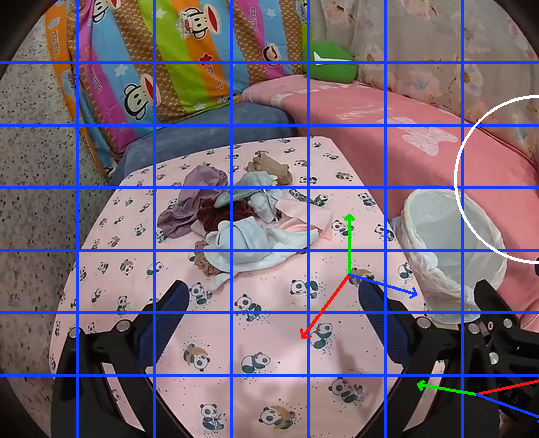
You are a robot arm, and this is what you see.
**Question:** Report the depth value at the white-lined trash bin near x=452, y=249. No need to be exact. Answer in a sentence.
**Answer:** The camera sees the white-lined trash bin near x=452, y=249 at a depth of 358 millimetres.

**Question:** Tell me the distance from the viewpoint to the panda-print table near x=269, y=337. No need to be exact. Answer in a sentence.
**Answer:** In this image, the depth of the panda-print table near x=269, y=337 is roughly 210 millimetres.

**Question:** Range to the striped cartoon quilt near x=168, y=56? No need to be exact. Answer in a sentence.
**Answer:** From the look of it, the striped cartoon quilt near x=168, y=56 is 622 millimetres from the camera.

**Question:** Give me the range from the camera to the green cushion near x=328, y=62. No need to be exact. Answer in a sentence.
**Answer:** The green cushion near x=328, y=62 has a depth from the camera of 955 millimetres.

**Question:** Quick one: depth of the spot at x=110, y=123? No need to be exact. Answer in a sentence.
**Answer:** Seen from the camera, the spot at x=110, y=123 lies at a depth of 651 millimetres.

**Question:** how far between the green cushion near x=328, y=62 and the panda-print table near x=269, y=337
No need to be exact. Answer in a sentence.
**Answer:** The Euclidean distance from the green cushion near x=328, y=62 to the panda-print table near x=269, y=337 measures 1363 millimetres.

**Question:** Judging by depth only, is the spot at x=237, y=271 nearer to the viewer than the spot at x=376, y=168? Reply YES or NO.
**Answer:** YES

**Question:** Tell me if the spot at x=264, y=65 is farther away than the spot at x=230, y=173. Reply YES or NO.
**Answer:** YES

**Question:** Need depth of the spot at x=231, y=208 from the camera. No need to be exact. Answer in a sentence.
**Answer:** Measured from the camera, the spot at x=231, y=208 is 314 millimetres away.

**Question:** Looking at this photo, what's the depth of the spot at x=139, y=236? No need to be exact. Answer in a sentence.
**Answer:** The spot at x=139, y=236 lies at roughly 346 millimetres from the camera.

